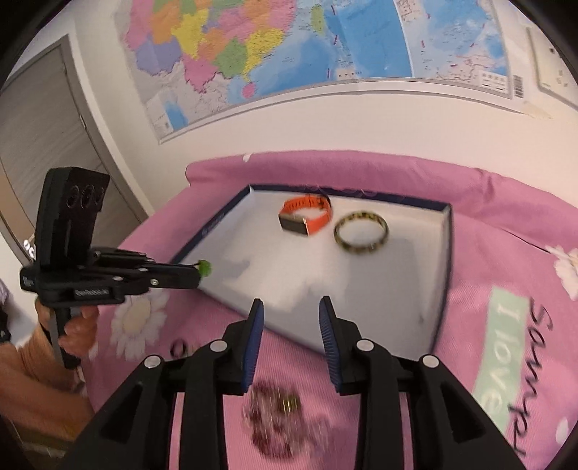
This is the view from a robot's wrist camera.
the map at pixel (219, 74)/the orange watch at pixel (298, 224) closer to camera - The orange watch
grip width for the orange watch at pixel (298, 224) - 6.5 centimeters
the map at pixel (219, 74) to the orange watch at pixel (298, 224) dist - 35.3 centimeters
